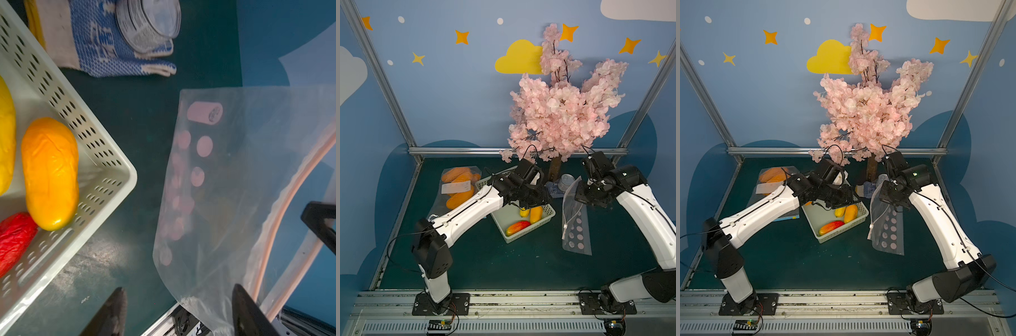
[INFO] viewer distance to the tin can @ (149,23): 26 centimetres
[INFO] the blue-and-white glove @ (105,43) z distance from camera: 28 centimetres
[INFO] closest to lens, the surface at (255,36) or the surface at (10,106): the surface at (10,106)
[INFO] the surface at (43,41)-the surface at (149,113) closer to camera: the surface at (43,41)
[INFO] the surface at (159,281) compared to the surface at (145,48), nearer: the surface at (145,48)
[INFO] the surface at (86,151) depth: 27 centimetres
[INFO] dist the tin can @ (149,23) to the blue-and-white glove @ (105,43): 7 centimetres
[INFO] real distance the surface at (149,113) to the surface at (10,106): 19 centimetres
